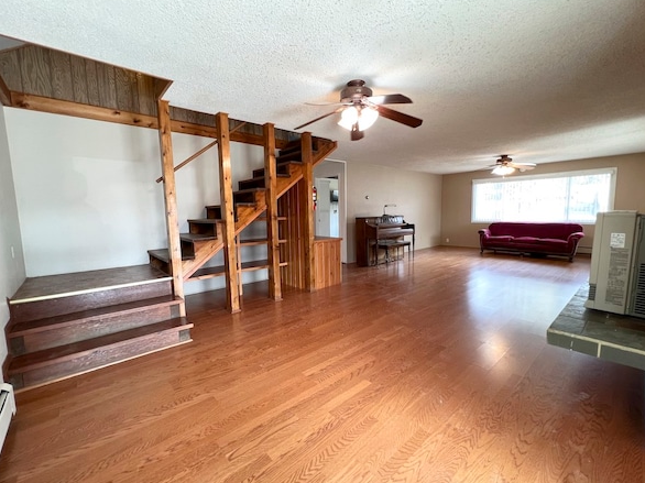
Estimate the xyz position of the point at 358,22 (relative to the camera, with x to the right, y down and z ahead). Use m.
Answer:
(0.22, -1.30, 1.70)

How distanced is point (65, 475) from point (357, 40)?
2.88 meters

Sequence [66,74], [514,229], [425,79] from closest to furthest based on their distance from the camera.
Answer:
[425,79], [66,74], [514,229]

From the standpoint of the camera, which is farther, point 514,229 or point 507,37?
point 514,229

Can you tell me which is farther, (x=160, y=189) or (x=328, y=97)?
(x=160, y=189)

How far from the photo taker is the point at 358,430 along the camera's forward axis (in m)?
1.61

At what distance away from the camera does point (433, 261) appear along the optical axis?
6.61 m

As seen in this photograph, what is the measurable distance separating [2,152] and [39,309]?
1.54 meters

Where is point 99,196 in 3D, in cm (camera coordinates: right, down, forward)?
(-267, -54, 358)

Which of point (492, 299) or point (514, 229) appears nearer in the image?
point (492, 299)

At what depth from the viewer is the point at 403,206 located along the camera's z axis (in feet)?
25.8

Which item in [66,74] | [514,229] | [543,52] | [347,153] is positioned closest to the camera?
[543,52]

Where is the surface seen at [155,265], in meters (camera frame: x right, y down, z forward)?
(-2.07, 0.30, 3.66)

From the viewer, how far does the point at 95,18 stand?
174 centimetres

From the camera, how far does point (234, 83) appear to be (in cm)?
263

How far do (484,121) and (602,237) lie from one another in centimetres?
237

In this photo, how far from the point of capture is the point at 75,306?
261 cm

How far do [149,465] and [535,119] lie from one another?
4938 mm

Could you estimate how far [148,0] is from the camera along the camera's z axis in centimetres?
158

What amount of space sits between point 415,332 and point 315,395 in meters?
1.34

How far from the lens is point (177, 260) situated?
3.10 meters

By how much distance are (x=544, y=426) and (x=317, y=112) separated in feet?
11.1

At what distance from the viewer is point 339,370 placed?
2224 mm
